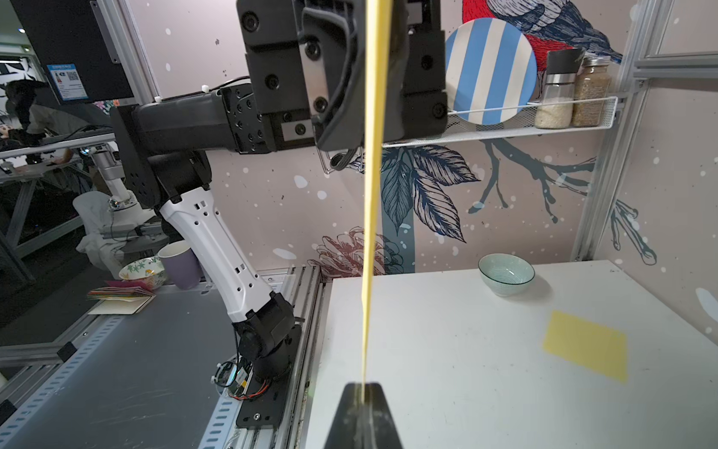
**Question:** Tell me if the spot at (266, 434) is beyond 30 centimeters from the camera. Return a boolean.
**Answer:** true

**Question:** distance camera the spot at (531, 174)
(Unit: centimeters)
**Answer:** 71.5 centimeters

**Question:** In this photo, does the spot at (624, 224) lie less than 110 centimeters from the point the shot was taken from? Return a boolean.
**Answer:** true

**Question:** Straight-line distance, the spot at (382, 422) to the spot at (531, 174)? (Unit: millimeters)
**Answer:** 786 millimeters

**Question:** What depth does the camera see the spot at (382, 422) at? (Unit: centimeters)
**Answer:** 7.2 centimeters

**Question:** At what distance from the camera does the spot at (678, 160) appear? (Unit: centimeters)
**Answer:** 55.7 centimeters

